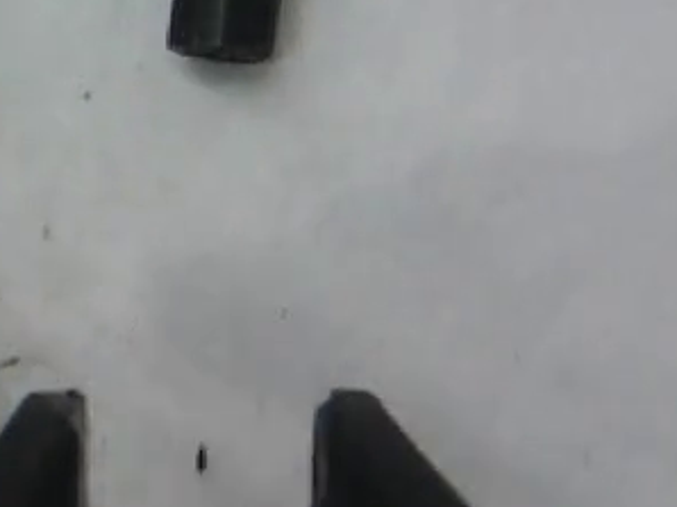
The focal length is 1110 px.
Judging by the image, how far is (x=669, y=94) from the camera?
20.7 centimetres

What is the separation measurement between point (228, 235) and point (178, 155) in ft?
0.06

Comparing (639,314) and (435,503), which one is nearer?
(435,503)

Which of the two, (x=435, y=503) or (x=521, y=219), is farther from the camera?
(x=521, y=219)

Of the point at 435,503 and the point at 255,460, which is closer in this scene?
the point at 435,503

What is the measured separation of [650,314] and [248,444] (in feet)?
0.24

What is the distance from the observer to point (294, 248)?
0.666ft

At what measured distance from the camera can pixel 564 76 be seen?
0.20 m

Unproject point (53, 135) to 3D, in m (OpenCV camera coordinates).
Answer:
(-0.052, -0.021, 0.199)

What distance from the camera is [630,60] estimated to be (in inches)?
8.12

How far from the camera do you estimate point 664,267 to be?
0.683ft

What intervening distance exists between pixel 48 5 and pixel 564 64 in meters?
0.09

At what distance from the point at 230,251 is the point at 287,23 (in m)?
0.04

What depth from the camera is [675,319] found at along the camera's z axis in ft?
0.69

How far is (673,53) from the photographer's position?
0.21 m

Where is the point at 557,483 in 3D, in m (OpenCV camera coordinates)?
(0.037, 0.039, 0.209)

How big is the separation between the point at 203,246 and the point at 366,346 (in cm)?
3.4

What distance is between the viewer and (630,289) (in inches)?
8.19

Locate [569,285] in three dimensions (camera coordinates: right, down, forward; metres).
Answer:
(0.040, 0.005, 0.207)

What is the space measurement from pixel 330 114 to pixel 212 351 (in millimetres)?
48

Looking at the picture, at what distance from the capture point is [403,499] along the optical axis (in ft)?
0.31
